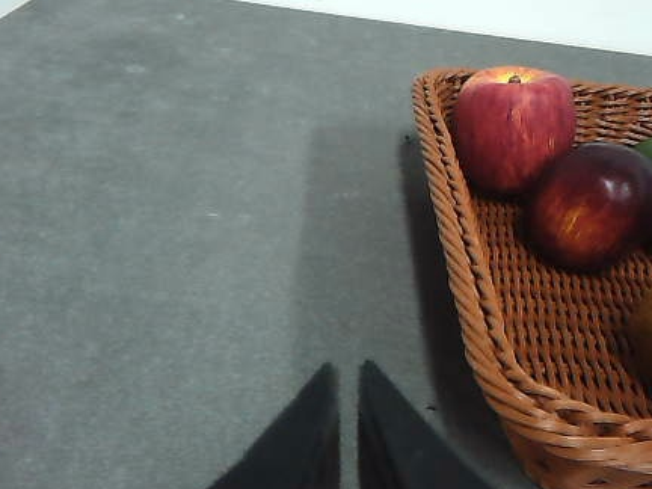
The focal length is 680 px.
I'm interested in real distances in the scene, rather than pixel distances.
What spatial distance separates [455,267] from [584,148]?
0.128 m

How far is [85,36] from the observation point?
0.560 metres

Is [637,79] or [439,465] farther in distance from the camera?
[637,79]

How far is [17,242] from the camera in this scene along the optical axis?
13.03 inches

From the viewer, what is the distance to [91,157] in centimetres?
40.3

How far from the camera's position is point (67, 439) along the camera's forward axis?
0.245m

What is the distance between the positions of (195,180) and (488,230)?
0.551 feet

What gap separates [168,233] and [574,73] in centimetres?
45.0

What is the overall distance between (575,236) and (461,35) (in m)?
0.420

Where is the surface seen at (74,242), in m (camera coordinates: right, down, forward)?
(-0.121, -0.001, 0.336)

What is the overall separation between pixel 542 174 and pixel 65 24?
0.429 meters

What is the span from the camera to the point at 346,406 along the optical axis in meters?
0.268

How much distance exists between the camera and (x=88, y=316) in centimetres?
29.6

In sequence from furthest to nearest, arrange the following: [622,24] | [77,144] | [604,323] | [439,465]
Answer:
[622,24]
[77,144]
[604,323]
[439,465]

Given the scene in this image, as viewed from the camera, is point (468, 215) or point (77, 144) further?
point (77, 144)

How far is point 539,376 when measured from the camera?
0.924 feet

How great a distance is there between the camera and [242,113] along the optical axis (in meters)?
0.475

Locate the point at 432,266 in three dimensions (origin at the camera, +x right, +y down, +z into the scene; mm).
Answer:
(55, 11, 352)

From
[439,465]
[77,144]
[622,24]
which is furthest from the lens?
[622,24]

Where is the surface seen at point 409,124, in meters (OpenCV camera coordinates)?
(0.061, -0.087, 0.492)

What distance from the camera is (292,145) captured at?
0.445m

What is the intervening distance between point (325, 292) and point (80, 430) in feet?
0.404
